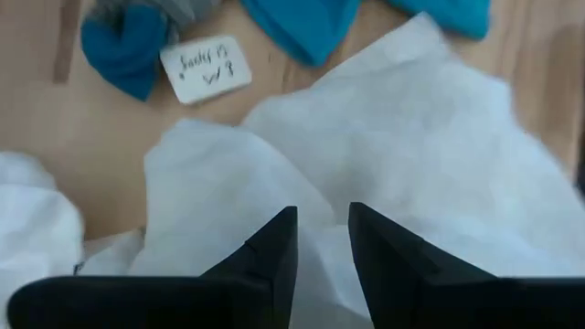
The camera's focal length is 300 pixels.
Quick one: lateral offset from the jaws to the paper tag at <204, 63>? Answer in a sentence.
Lining my fingers up with the paper tag at <204, 63> takes a sideways move of 7 cm to the left.
From the fingertips, how far forward (along the gripper axis) is the paper tag at <204, 63>? Answer in a sentence.
The paper tag at <204, 63> lies ahead of the gripper tips, along the gripper axis, by 11 cm.
